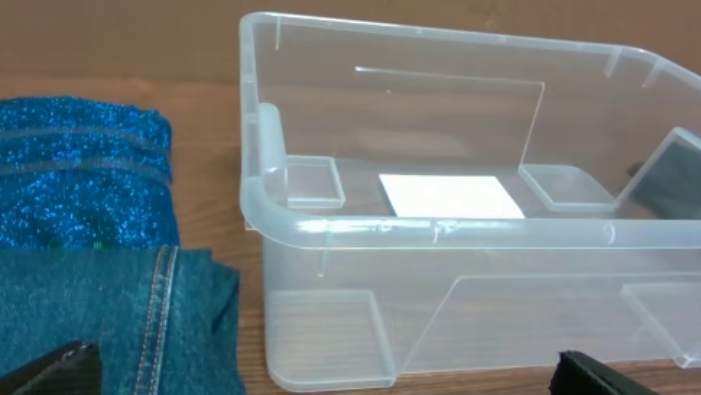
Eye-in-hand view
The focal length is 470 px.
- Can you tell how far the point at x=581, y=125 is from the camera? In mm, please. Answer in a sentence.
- The point at x=581, y=125 has a depth from the camera of 510 millimetres.
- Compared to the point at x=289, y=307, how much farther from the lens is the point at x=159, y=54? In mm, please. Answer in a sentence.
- With the point at x=289, y=307 set to zero depth, the point at x=159, y=54 sits at 339 millimetres.
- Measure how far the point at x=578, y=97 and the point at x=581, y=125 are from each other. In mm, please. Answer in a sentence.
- The actual distance between the point at x=578, y=97 and the point at x=581, y=125 is close to 35 millimetres.
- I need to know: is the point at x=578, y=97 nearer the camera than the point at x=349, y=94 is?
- No
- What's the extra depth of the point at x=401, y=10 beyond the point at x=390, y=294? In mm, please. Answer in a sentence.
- From the viewpoint, the point at x=401, y=10 is farther than the point at x=390, y=294 by approximately 381 millimetres.
